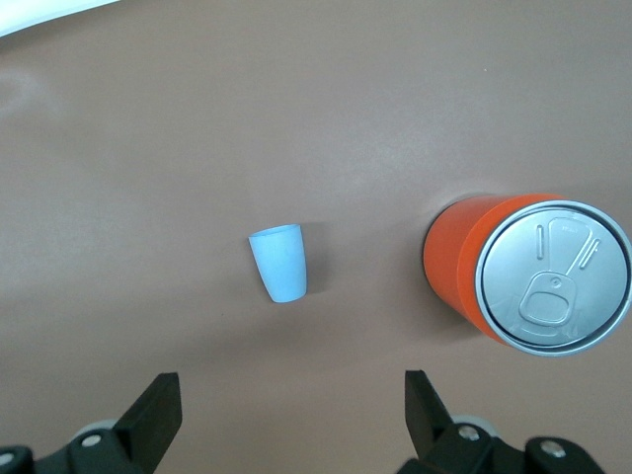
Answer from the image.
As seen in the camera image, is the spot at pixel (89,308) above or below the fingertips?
The spot at pixel (89,308) appears above the fingertips in the camera image.
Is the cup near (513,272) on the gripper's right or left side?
From the hand's current position, the cup near (513,272) is to the right.
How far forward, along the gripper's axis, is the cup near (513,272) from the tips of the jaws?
Along where the gripper points, the separation between its tips and the cup near (513,272) is 234mm.
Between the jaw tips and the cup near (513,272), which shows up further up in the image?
In the image, the cup near (513,272) appears further up.
